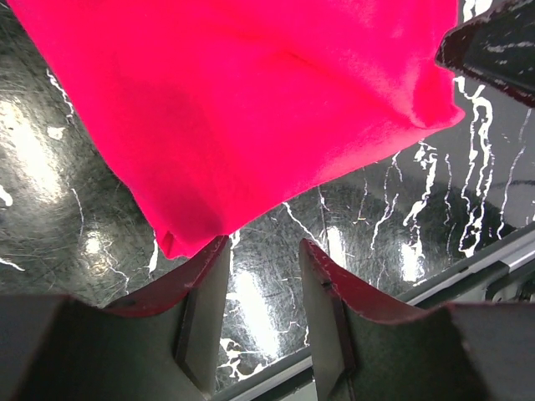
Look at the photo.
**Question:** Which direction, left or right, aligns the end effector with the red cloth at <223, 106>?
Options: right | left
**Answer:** left

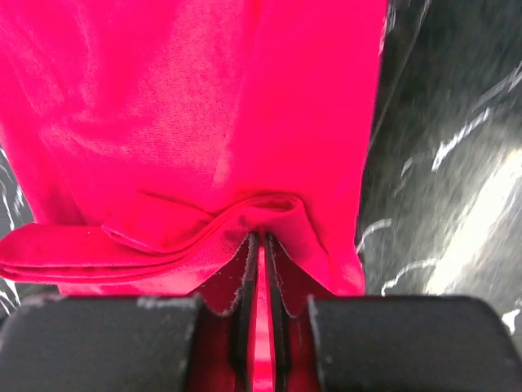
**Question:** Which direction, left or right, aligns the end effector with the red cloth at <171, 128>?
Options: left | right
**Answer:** left

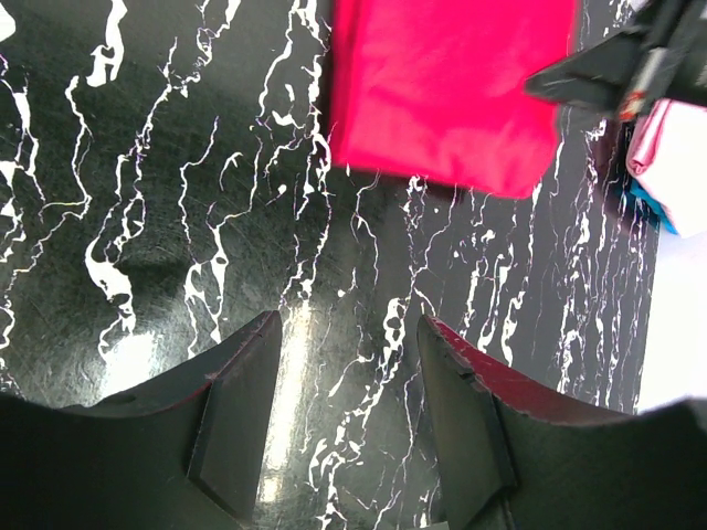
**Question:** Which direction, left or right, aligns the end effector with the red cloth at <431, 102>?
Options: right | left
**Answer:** right

